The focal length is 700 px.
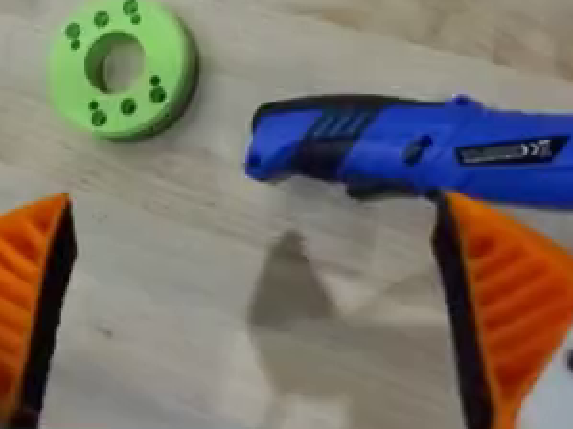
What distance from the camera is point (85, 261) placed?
416 mm

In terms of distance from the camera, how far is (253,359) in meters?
0.395

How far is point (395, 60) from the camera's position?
0.395 meters

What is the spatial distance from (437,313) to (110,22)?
0.249m

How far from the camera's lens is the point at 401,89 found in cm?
39.3

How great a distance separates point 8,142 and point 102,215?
8.1 cm

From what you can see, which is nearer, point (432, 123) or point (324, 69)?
point (432, 123)

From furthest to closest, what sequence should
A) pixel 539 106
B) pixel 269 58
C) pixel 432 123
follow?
pixel 269 58 > pixel 539 106 > pixel 432 123

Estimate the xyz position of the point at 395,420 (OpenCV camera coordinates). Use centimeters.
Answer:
(5.7, 10.8, 38.0)

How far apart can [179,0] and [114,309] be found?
190mm

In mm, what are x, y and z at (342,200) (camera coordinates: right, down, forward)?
(30, -8, 394)

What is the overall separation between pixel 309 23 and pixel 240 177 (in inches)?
3.86

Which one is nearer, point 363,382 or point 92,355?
point 363,382

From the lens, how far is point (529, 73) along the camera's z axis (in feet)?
1.253

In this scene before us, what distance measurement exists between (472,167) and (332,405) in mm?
147

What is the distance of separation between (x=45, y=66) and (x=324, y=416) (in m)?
0.270

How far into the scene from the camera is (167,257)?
40.8 cm

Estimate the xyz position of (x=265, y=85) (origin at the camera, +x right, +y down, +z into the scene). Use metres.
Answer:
(-0.013, -0.076, 0.406)

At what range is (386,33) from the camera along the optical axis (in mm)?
396

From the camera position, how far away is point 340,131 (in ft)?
1.176

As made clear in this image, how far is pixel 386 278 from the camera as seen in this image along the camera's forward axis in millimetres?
386

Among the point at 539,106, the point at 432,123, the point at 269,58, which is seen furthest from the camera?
the point at 269,58
